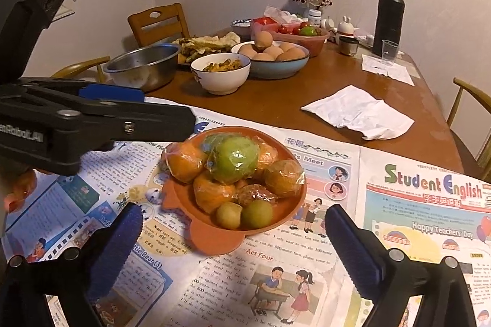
### Length of the straight line joining the plastic cup at [389, 48] and the steel bowl at [146, 68], in meters?
Close to 0.706 m.

### Is the green fruit at [257, 214]'s width under 0.01 m? Write 1 for yes and 0 for no.
0

### How far does the camera sit from the green fruit at [257, 214], in meters?
It's roughly 0.183 m from the lens.

### which is deeper the orange bowl at [212, 239] or the plastic cup at [389, 48]
The plastic cup, it's more distant.

